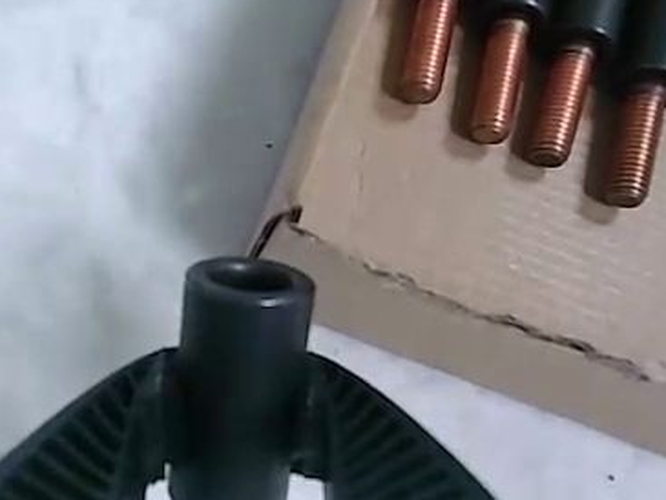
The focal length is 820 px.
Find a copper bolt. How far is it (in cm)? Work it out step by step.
Location: (639, 119)
Opposite edges: (624, 208), (647, 84)
Size in pixels = sqrt((647 - 624)^2 + (208 - 84)^2) = 126 px
True size ≈ 3.1 cm
Distance from the camera = focal length * true size / size in pixels = 820 * 3.1 / 126 = 20.2 cm
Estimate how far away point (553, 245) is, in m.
0.195
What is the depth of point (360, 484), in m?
0.098
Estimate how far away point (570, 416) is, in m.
0.180
